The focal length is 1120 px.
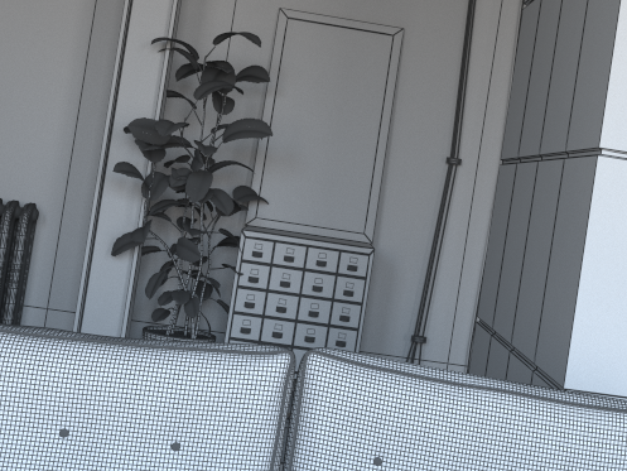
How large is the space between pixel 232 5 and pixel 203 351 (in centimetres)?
483

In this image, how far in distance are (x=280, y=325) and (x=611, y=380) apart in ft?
10.5

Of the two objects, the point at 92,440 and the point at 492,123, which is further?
the point at 492,123

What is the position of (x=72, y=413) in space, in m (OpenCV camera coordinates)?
(-0.56, 0.42, 2.73)

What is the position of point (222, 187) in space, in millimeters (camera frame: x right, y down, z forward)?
(-582, -313, 7322)

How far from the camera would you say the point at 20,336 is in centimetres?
277

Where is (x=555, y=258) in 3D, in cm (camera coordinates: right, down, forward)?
(90, 9, 412)

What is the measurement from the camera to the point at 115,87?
659 centimetres

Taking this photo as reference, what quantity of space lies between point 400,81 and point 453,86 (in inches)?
13.9

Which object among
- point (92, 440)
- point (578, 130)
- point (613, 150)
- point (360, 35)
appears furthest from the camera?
point (360, 35)

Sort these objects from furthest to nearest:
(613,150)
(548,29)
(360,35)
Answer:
1. (360,35)
2. (548,29)
3. (613,150)

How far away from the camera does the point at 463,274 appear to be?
7347 mm

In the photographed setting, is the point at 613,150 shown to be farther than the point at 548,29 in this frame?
No

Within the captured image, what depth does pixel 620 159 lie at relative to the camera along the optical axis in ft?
12.1

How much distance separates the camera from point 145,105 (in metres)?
6.66

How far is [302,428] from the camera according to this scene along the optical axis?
9.12 ft

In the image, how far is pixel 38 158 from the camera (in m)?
7.32

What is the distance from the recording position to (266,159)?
7.20m

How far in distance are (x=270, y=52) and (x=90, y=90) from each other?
3.84ft

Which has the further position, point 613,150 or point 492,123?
point 492,123

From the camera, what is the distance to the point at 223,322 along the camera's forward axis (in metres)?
7.36

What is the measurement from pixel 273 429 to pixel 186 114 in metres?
4.76

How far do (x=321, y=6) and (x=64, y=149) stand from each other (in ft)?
6.15
